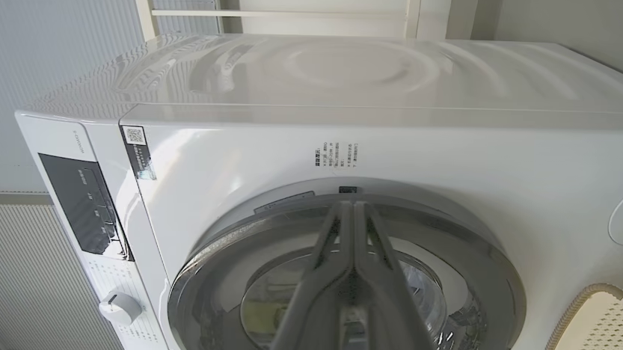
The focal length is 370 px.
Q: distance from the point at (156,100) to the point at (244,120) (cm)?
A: That's roughly 11.3 cm.
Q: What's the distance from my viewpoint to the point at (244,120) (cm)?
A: That's 37.6 cm.
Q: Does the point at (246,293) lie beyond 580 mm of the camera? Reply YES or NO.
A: NO.
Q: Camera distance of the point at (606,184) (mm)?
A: The point at (606,184) sits about 388 mm away.
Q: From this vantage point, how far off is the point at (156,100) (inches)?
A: That's 16.3 in.
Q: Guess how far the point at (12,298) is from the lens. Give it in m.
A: Roughly 1.802 m from the viewpoint.
